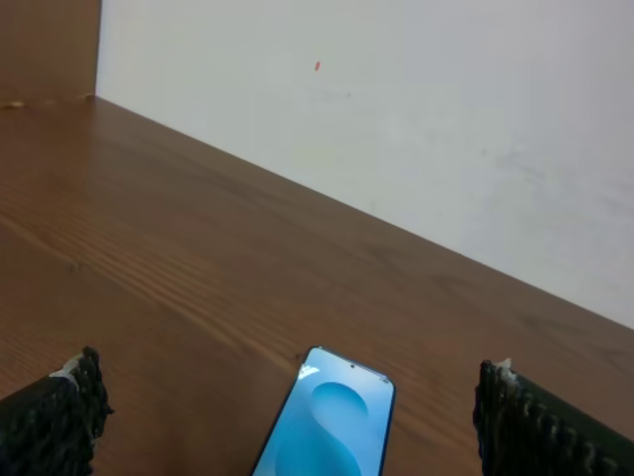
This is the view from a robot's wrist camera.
Input: In tool terms, how much left/right and up/down until the tool tip points at the phone near (328, 436)? In inches, please.
Output: 0.9 inches right, then 6.7 inches down
Input: Work out how far the phone near (328, 436) is from the camera's viewpoint. In inches, please.
Output: 11.1 inches
